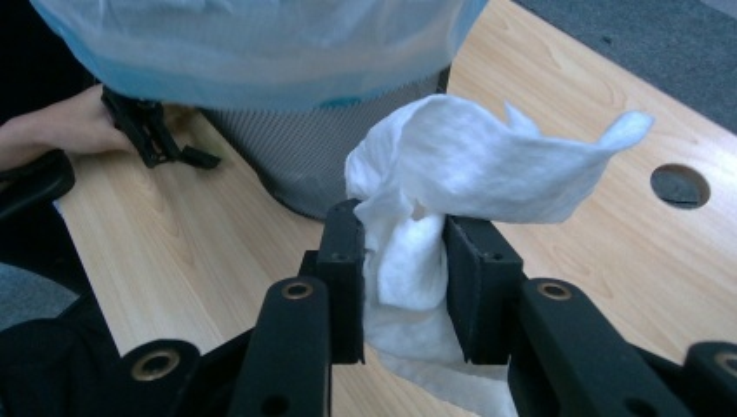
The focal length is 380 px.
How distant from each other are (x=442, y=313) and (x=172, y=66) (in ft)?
0.487

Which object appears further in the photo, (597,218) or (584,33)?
(584,33)

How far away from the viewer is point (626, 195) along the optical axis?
14.09 inches

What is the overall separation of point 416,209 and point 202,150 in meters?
0.417

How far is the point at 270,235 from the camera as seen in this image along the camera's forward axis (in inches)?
15.24

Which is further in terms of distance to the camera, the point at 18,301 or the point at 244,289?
the point at 18,301

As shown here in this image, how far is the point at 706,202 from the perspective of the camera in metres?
0.346

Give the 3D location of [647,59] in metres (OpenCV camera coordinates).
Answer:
(0.870, -0.461, 1.166)

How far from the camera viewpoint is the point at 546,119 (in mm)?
405

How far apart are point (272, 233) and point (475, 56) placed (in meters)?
0.317

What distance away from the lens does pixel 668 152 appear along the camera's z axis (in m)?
0.372

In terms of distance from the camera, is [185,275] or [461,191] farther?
[185,275]

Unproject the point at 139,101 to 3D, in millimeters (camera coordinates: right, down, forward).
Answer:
(-233, -109, 383)

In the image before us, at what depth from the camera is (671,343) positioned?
0.988 ft

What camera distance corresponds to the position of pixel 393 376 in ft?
1.042

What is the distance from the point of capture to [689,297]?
31.3 cm

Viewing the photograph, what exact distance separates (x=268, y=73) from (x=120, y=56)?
64mm
